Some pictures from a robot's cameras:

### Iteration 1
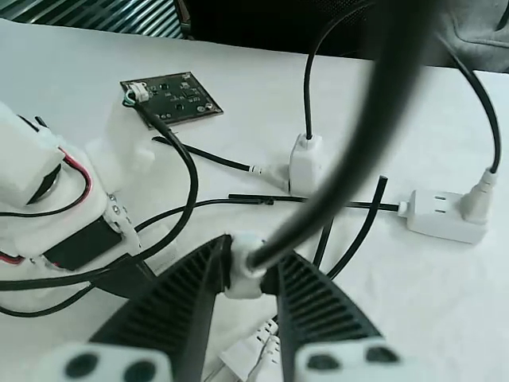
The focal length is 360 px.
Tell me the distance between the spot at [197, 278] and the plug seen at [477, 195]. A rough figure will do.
Somewhere around 0.20 m.

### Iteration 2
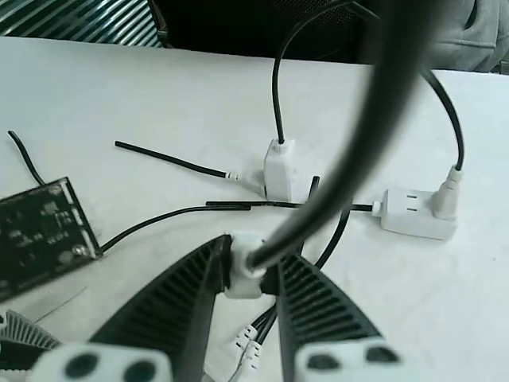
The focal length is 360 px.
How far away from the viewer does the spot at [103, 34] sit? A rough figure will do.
It's about 0.82 m away.
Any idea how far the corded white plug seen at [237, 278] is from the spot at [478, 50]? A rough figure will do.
I get 0.51 m.

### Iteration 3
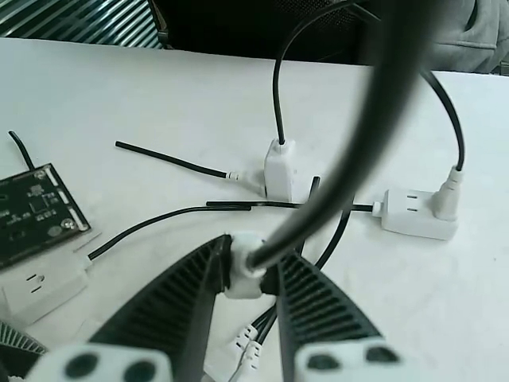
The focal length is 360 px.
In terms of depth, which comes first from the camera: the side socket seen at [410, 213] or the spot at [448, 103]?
I'd say the spot at [448, 103].
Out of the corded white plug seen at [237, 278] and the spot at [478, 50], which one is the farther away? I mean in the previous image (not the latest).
The spot at [478, 50] is farther.
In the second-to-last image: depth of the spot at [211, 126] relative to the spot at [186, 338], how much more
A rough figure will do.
Estimated 0.28 m.
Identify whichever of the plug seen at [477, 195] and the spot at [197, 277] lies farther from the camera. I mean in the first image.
The plug seen at [477, 195].
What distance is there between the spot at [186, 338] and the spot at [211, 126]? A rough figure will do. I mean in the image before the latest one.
Around 0.30 m, point to point.
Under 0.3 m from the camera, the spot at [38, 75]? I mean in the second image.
No.
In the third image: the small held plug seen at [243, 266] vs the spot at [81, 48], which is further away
the spot at [81, 48]
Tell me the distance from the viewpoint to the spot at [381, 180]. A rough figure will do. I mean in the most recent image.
About 0.30 m.
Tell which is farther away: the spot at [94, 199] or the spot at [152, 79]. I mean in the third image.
The spot at [152, 79] is the farther one.
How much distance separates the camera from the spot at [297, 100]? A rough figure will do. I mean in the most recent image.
0.38 m, roughly.
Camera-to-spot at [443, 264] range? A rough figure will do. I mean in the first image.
0.24 m, roughly.
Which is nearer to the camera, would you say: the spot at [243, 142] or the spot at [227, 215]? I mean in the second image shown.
Should be the spot at [227, 215].
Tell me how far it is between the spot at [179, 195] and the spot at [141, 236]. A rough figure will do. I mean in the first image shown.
Approximately 0.05 m.
